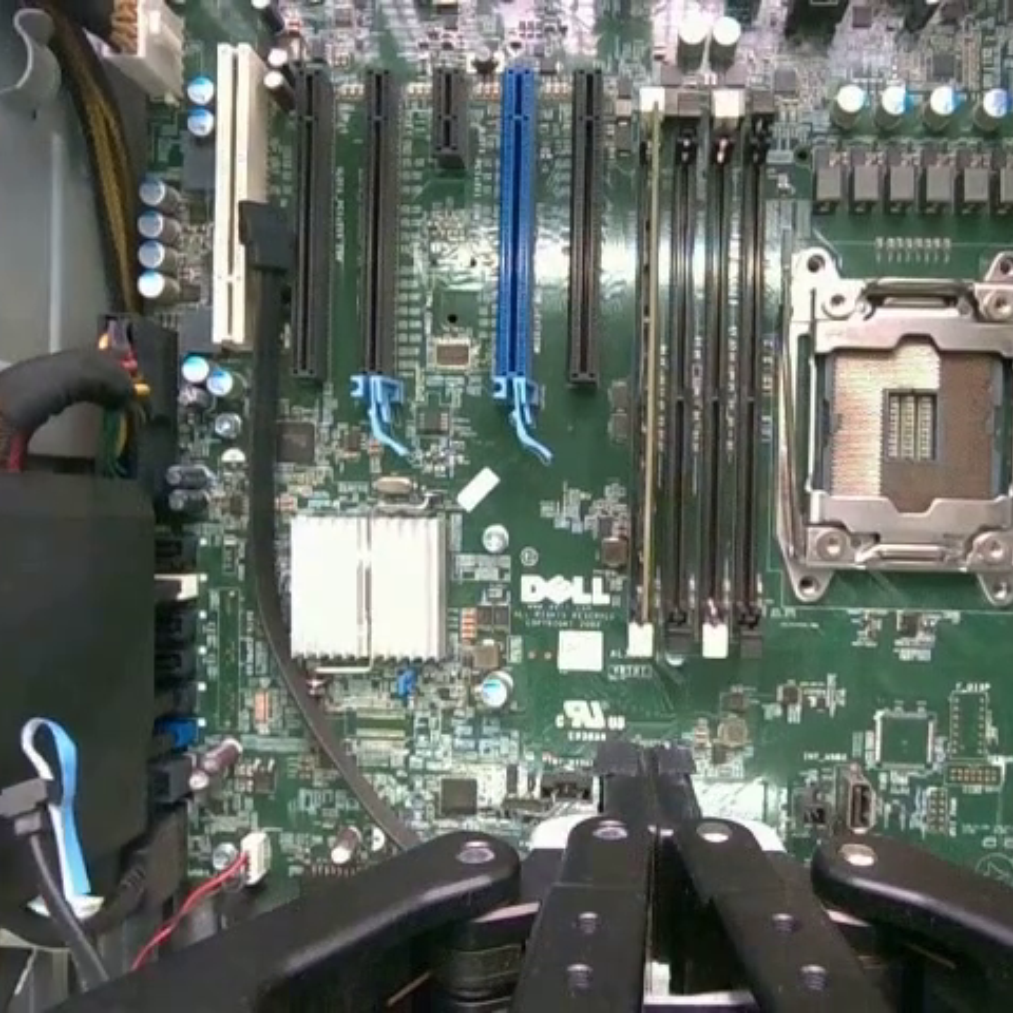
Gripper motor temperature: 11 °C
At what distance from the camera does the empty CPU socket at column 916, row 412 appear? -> 243 millimetres
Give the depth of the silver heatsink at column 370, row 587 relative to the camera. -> 245 millimetres
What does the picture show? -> A black robot gripper is positioned over a green Dell computer motherboard.
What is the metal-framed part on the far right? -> It is a CPU socket with no processor fitted.
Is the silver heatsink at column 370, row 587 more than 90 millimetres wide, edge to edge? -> nope
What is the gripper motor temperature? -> 11 °C
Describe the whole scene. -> A green motherboard fills most of the view, with expansion slots along the top, memory slots right of centre and a metal-framed socket on the right. Cables and dark casing line the left side, and a black cable runs down across the board. The black fingers of a gripper reach in from the bottom edge.
